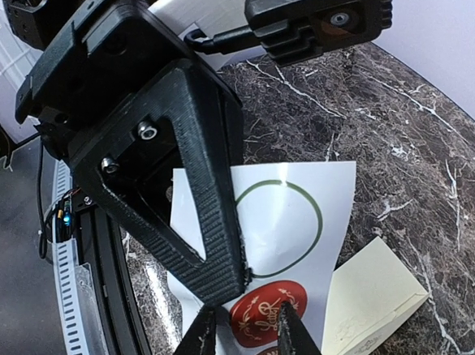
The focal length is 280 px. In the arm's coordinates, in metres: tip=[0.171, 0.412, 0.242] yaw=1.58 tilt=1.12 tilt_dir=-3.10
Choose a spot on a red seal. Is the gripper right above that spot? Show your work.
Red seal: at (256, 312)
Where the gripper would land: (246, 312)
Offset right in the image ≈ 0.004 m
Offset up in the image ≈ -0.002 m
Image right, in the arm's axes = (cos(yaw), sin(yaw)) = (cos(1.58), sin(1.58)) = (-0.009, 1.000)
Image up, in the arm's axes = (-sin(yaw), cos(yaw)) = (-1.000, -0.009)
Move = offset right × image right + offset up × image up = 0.004 × (-0.009, 1.000) + (-0.002) × (-1.000, -0.009) = (0.002, 0.004) m
Target = tip + move = (0.171, 0.412) + (0.002, 0.004) = (0.173, 0.416) m
Length of the move = √(0.002² + 0.004²) = 0.004 m
Lined up (within 0.02 m)? 0.004 < 0.02, so yes
